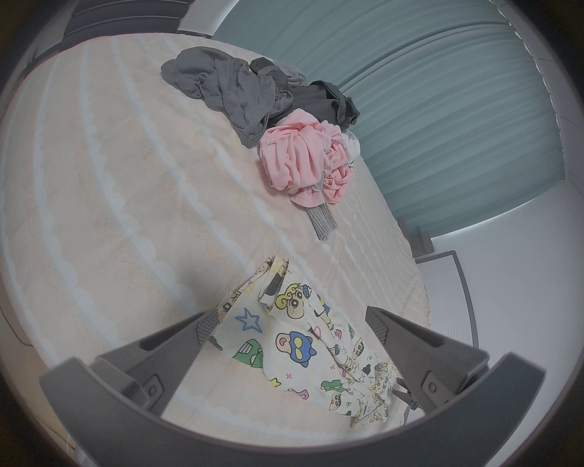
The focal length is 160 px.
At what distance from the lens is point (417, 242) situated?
1405 millimetres

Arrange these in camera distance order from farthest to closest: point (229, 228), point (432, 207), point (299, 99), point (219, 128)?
point (432, 207) → point (299, 99) → point (219, 128) → point (229, 228)

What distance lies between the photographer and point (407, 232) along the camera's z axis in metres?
1.500

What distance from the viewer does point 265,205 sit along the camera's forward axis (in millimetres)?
244

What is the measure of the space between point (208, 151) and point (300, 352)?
0.977 feet

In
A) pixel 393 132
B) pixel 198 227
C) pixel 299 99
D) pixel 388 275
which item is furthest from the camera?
pixel 393 132

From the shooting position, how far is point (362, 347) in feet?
0.953

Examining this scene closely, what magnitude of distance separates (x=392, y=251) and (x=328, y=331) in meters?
0.753

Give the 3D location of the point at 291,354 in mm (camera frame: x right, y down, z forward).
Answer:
(-1, 145, 161)

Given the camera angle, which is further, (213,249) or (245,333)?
(213,249)

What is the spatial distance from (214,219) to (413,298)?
1.027 m

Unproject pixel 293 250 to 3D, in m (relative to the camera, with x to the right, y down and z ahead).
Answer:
(0.004, 0.029, 0.257)

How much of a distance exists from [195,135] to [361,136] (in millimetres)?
1431

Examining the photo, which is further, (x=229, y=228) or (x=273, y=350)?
(x=229, y=228)

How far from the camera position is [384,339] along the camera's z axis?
0.068 metres

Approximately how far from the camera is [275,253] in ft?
0.749

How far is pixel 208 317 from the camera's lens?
0.259 feet

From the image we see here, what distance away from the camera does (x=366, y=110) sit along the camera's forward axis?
1022mm

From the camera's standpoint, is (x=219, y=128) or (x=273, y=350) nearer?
(x=273, y=350)

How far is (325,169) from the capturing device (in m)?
0.309

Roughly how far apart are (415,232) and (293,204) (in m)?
1.885

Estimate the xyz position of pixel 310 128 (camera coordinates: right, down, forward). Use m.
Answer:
(0.032, -0.179, 0.237)

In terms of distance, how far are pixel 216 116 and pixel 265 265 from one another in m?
0.267
